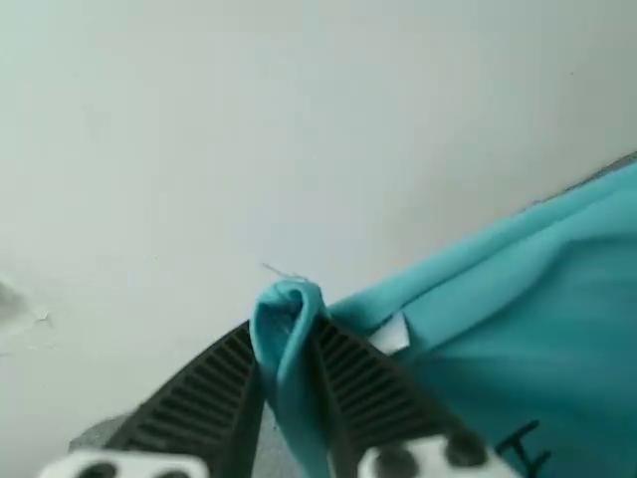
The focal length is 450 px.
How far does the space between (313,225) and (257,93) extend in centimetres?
16.1

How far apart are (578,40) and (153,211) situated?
481mm

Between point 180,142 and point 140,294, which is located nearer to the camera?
point 180,142

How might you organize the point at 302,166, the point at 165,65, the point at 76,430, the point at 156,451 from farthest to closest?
1. the point at 76,430
2. the point at 302,166
3. the point at 165,65
4. the point at 156,451

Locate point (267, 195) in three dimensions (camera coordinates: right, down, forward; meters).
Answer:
(-0.056, -0.049, 0.504)

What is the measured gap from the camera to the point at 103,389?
604mm

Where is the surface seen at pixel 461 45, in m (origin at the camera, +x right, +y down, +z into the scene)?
(0.143, -0.192, 0.446)

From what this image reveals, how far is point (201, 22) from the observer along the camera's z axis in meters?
0.412

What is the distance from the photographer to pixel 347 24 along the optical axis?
0.426 metres

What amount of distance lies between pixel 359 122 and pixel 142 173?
0.235m

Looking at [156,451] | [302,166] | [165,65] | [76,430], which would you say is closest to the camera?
[156,451]

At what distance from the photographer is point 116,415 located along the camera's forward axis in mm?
635

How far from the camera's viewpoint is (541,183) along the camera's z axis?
1.771 feet

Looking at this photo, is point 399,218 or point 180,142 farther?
point 399,218

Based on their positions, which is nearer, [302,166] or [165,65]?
[165,65]

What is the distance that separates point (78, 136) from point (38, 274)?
0.176 m

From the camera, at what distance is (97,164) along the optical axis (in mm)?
463

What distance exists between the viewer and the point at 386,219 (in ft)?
1.765

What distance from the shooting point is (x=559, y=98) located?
48.9 cm

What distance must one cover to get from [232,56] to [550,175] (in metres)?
0.387

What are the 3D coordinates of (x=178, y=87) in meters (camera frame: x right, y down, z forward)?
(-0.134, -0.148, 0.437)

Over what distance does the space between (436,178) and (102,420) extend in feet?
1.817

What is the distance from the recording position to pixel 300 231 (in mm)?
530
